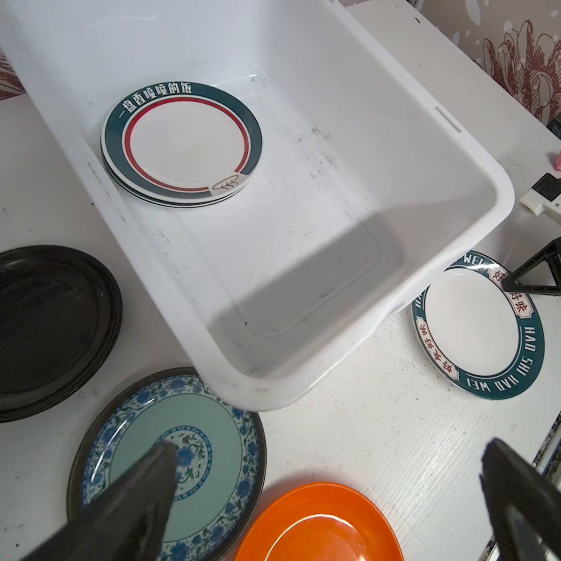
if the hand moves 60 cm straight ahead, does it still fall short of the plastic bin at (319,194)
Answer:
no
For alignment with the black plate at (15,332), is a left correction of the hand required?
Answer:
yes
Please estimate the fingertips' distance from the orange plate at (319,525). Answer in centimeters. Use a full sentence.
Answer:
The gap between the jaw tips and the orange plate at (319,525) is about 24.2 cm.
how much left or right till im lined up with the plastic bin
Answer in centimeters. Use a full sentence.
Answer:
Measured sideways from the fingers, the position of the plastic bin is 0.7 cm to the left.
How much further along its pointing direction must the tool tip go to reach the level of the black plate at (15,332)? Answer in centimeters. Use a full sentence.
Answer:
The fingertips would draw level with the black plate at (15,332) after a forward move of 17.4 cm.
how far the teal floral plate at (216,437) from gripper fingers
Answer in centimeters. Use a full sentence.
Answer:
The teal floral plate at (216,437) is located 23.8 cm from the end effector's fingertips.
